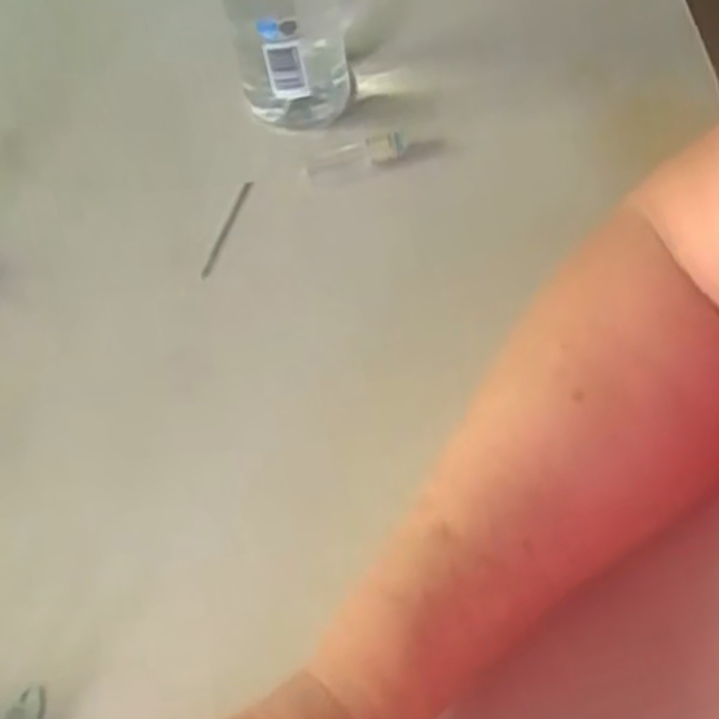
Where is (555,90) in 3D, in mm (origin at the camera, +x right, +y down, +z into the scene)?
(105, -143, 514)

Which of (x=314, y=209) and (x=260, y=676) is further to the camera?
(x=314, y=209)

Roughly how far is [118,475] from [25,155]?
219mm

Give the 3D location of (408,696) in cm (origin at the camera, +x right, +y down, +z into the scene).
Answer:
(1.5, 10.2, 28.5)

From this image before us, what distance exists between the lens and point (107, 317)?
476 millimetres

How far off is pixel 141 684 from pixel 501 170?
0.30 meters

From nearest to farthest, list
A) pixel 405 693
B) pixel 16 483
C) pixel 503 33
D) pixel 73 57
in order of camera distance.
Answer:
1. pixel 405 693
2. pixel 16 483
3. pixel 503 33
4. pixel 73 57

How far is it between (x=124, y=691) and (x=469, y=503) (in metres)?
0.16

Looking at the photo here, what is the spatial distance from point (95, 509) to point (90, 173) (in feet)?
0.67

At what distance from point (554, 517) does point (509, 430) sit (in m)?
0.03

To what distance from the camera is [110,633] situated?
38.6cm

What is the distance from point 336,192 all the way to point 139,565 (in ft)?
0.70

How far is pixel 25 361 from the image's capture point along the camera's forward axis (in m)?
0.46

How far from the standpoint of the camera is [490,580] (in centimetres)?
30.5

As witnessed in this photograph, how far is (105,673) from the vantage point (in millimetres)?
377

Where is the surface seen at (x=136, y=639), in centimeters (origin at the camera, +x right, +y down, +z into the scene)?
(-8.8, 11.2, 38.3)

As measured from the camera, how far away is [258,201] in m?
0.50

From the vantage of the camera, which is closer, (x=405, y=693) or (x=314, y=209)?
(x=405, y=693)

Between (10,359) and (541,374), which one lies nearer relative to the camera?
(541,374)

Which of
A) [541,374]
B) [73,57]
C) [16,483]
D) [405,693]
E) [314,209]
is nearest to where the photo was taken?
[405,693]

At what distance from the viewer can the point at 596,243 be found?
1.222ft

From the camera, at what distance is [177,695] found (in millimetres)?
366

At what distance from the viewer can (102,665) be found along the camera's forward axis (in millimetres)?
379
